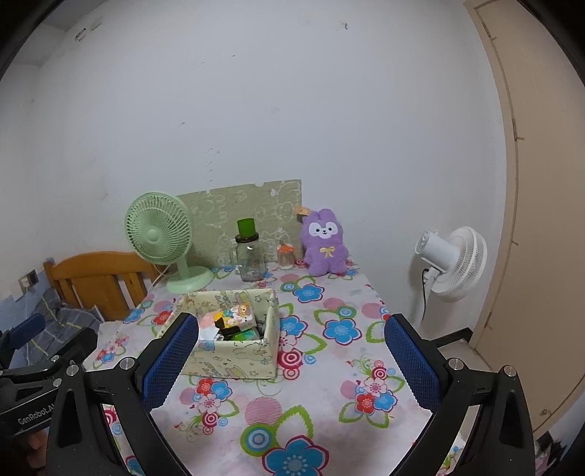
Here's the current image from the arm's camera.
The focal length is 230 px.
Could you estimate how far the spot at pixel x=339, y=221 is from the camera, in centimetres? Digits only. 78.8
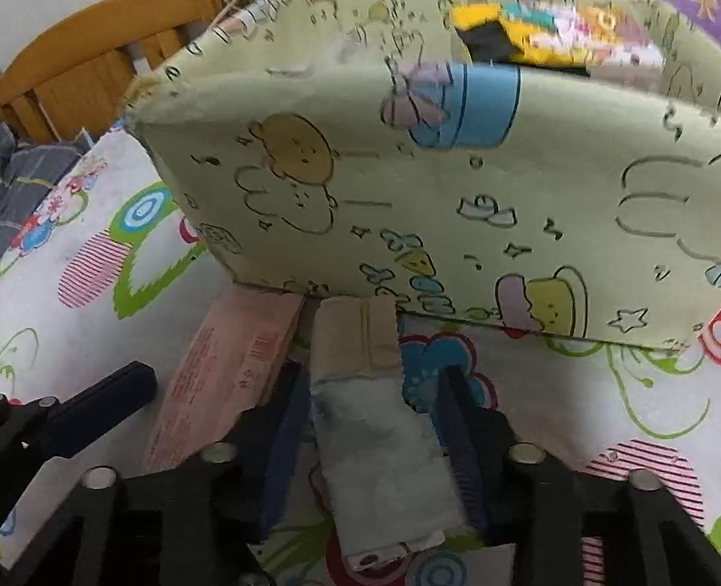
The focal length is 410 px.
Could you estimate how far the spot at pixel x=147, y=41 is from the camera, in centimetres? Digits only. 55.8
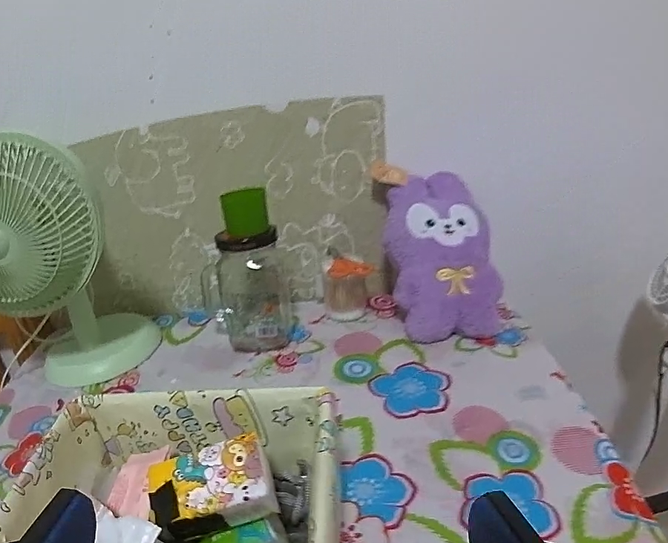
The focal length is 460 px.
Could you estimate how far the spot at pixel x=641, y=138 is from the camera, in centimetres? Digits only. 60.2
